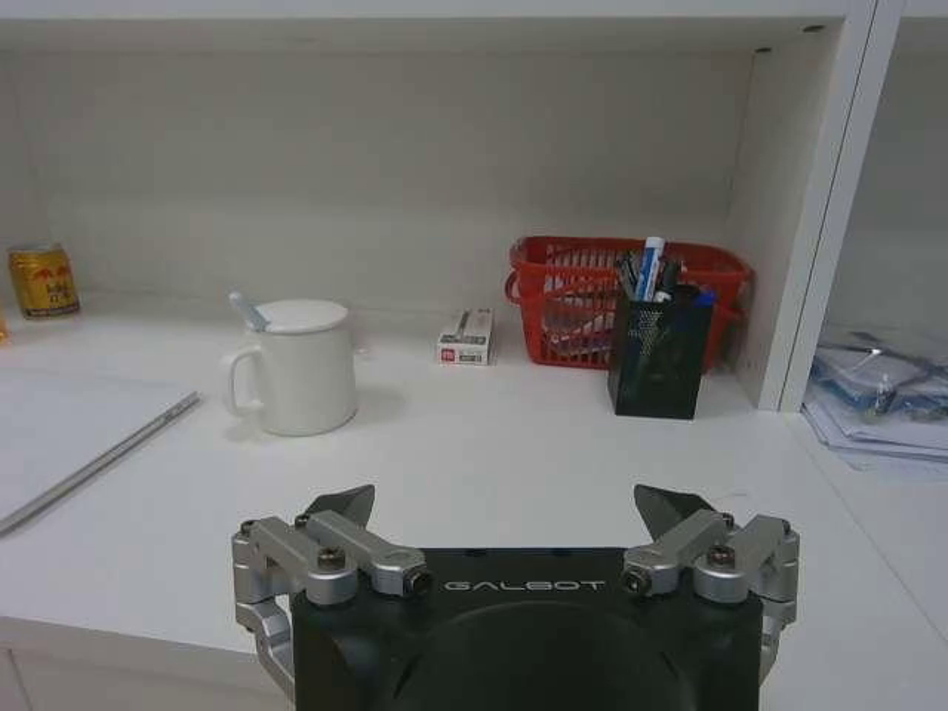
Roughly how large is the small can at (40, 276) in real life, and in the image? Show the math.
Physical span ≈ 9.1 cm
Opposite edges: (34, 247), (50, 318)
Span in pixels = √((50 − 34)² + (318 − 247)²) = 73 px
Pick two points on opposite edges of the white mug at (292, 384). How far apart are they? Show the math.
Physical span ≈ 11.6 cm
Opposite edges: (291, 436), (294, 300)
Span in pixels = √((294 − 291)² + (436 − 300)²) = 136 px
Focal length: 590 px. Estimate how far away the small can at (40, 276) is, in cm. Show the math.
Depth = focal length × physical span / span in pixels = 590 × 9.1 / 73 = 73.5 cm
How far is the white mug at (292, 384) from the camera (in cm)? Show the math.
Depth = focal length × physical span / span in pixels = 590 × 11.6 / 136 = 50.3 cm
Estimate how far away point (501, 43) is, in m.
0.60
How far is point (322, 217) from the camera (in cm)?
79.6
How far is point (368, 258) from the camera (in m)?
0.81
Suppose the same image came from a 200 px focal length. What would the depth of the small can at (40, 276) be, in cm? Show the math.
Depth = focal length × physical span / span in pixels = 200 × 9.1 / 73 = 24.9 cm
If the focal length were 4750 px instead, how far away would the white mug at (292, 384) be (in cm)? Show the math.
Depth = focal length × physical span / span in pixels = 4750 × 11.6 / 136 = 405.1 cm
